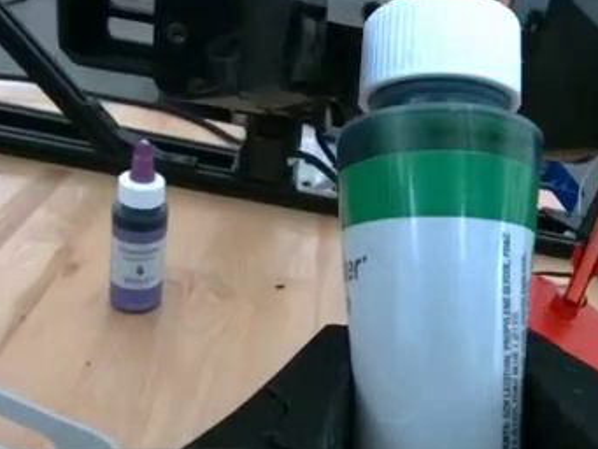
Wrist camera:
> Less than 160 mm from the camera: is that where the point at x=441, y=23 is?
yes
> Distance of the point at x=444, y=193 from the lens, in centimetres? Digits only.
7.4
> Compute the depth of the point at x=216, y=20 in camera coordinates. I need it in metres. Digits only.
0.144
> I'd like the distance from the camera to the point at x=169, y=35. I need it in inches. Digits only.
5.9
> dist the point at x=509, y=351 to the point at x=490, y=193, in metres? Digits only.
0.022
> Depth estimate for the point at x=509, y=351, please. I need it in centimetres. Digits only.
7.3
